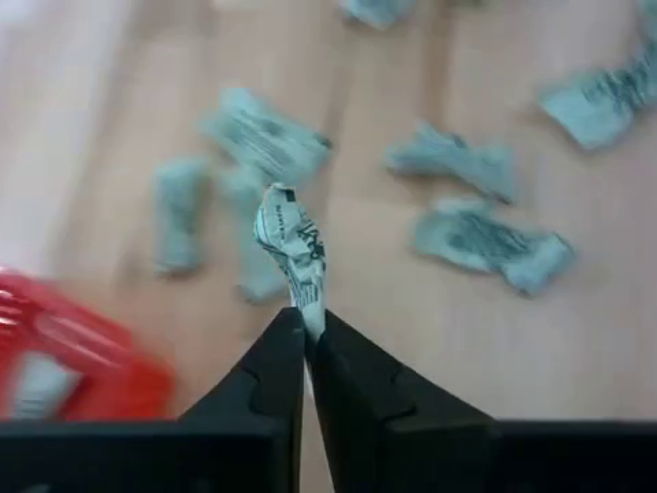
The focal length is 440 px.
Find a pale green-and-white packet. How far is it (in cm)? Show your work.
Location: (285, 230)
Edges: (282, 270), (323, 247)
Apparent span = sqrt((323 - 282)^2 + (270 - 247)^2) = 47 px
Actual span: about 1.1 cm
Depth = focal length * actual span / apparent span = 440 * 1.1 / 47 = 10.3 cm
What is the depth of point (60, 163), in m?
0.24
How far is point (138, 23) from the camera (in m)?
0.26
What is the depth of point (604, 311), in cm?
14.6
